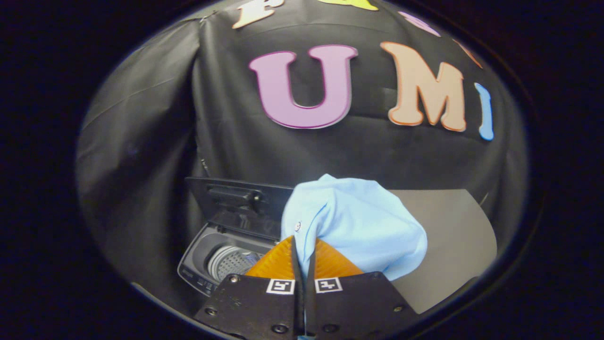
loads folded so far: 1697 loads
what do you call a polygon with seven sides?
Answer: a heptagon
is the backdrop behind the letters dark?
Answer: yes, the letters are on a black backdrop.
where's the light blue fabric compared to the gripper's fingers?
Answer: it's held between the tips of the gripper's fingers.
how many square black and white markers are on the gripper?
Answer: two
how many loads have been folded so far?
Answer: 1697 loads
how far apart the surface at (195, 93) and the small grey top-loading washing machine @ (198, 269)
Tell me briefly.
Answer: About 24.6 inches.
